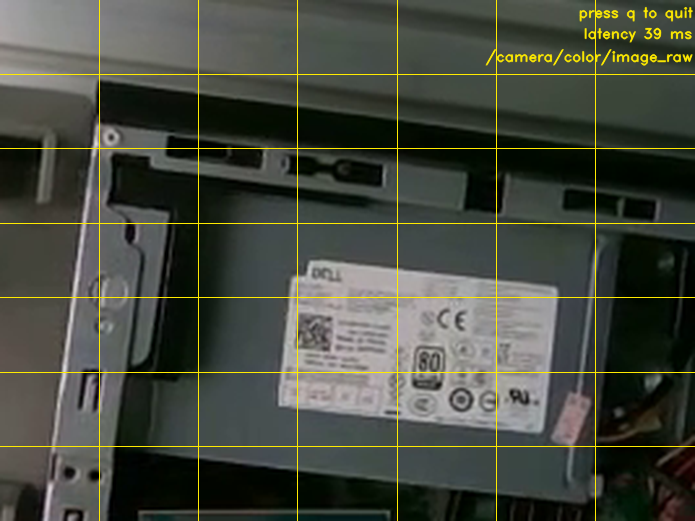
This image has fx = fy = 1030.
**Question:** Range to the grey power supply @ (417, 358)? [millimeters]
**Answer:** 303 millimeters

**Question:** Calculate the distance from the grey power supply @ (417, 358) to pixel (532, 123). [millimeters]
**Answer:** 203 millimeters

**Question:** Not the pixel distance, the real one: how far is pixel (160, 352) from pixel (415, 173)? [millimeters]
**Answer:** 86 millimeters

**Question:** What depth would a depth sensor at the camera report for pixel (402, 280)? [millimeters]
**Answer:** 302 millimeters

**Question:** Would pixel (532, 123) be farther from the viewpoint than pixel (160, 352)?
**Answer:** yes

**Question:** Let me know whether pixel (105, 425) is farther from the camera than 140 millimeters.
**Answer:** yes

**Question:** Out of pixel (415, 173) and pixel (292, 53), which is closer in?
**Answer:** pixel (415, 173)

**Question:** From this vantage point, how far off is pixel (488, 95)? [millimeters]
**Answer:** 471 millimeters

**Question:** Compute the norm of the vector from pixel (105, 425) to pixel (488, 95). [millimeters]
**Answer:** 263 millimeters

